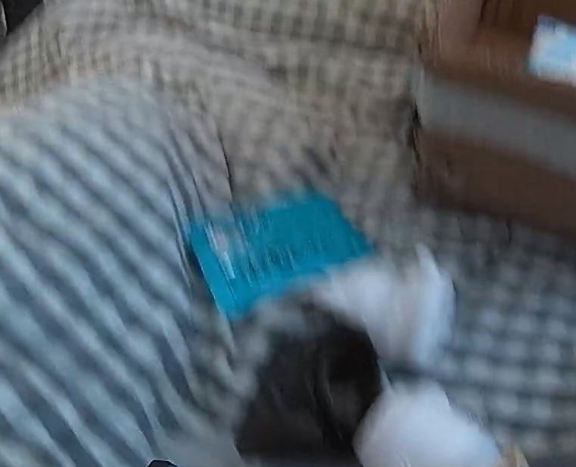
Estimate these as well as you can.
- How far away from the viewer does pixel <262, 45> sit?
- Somewhere near 41.5 centimeters.
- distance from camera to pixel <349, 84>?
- It's about 38.8 centimeters away.
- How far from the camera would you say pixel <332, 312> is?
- Its depth is about 22.5 centimeters.
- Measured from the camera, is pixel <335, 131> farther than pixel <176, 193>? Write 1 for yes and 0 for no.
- 1
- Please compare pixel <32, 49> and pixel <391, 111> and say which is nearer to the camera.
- That would be pixel <391, 111>.
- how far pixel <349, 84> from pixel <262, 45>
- ~9.5 centimeters
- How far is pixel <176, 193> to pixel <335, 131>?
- Roughly 14.1 centimeters in a straight line.
